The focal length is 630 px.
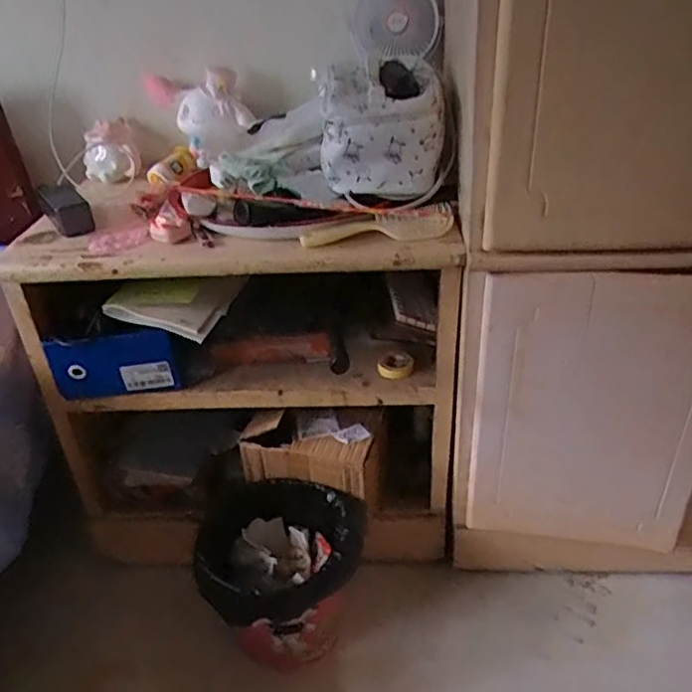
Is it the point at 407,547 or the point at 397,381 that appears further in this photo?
the point at 407,547

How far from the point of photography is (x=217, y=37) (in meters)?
1.107

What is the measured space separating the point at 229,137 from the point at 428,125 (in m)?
0.404

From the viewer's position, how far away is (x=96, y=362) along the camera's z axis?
3.330 ft

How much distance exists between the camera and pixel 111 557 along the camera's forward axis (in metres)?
1.138

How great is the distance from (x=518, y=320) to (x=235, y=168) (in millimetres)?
487

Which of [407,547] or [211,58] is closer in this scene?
[211,58]

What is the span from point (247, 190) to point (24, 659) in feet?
2.646

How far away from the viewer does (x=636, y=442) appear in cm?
103.8

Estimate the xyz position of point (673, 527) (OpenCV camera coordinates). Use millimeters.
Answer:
(583, 323, 1116)

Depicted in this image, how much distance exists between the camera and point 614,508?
109.7 centimetres

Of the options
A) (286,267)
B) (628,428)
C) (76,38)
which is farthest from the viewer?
(76,38)

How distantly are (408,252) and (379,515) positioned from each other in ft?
1.778

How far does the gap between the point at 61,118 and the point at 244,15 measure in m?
0.454

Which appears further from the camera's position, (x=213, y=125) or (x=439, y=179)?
(x=213, y=125)

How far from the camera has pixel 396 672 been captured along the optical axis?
107.6 centimetres

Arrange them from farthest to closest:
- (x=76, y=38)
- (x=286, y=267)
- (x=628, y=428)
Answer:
(x=76, y=38), (x=628, y=428), (x=286, y=267)

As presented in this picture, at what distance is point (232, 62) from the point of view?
1140 millimetres

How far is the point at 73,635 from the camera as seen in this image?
1.017m

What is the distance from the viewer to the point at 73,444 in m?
1.136

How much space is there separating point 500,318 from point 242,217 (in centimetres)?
40.0

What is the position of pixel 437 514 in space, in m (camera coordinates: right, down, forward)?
(0.172, 0.315, 1.174)

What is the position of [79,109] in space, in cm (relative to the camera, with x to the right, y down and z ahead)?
(-52.9, -46.8, 124.3)
